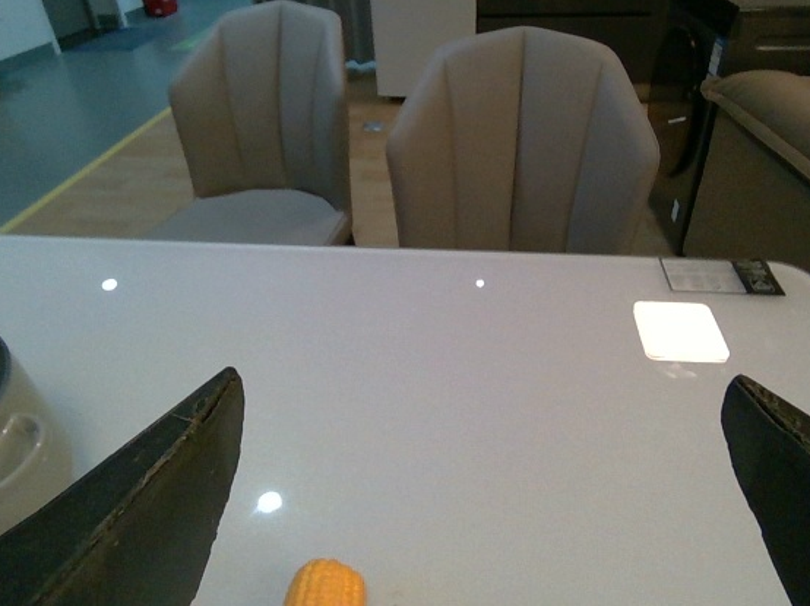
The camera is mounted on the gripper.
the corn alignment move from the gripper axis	7.6 cm left / 28.0 cm down
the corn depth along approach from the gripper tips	13.3 cm
